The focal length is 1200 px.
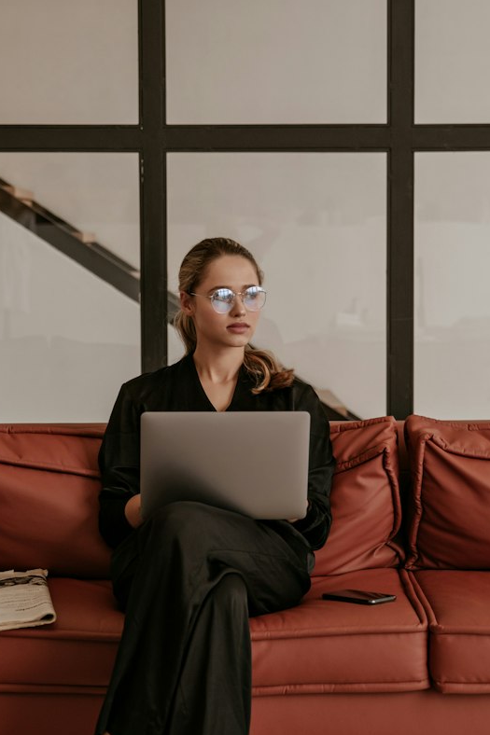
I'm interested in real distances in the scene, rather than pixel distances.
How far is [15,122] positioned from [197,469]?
1.53m

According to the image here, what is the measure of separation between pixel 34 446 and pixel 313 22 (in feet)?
5.03

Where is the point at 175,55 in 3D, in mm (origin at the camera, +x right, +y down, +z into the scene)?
(-204, -919, 3540)

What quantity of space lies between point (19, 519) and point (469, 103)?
5.93 ft

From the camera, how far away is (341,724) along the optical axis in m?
2.44

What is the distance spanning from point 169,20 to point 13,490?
4.98 ft

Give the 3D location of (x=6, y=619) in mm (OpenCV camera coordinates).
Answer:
(-485, 513, 2437)

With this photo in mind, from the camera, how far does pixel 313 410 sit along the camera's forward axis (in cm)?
289

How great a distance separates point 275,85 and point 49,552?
61.5 inches

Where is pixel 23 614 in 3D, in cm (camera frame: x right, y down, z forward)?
(-46, 51, 247)

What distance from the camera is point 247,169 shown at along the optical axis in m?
3.56

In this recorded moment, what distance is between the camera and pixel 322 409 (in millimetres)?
2909

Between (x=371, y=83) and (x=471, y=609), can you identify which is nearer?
(x=471, y=609)

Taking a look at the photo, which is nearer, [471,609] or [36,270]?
[471,609]

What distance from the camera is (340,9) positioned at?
355 cm

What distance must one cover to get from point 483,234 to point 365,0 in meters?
0.77

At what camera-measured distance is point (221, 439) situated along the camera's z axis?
2.45m

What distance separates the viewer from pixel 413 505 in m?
2.94

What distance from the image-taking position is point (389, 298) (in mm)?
3584

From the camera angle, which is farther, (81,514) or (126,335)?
(126,335)

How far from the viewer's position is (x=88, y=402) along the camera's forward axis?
141 inches
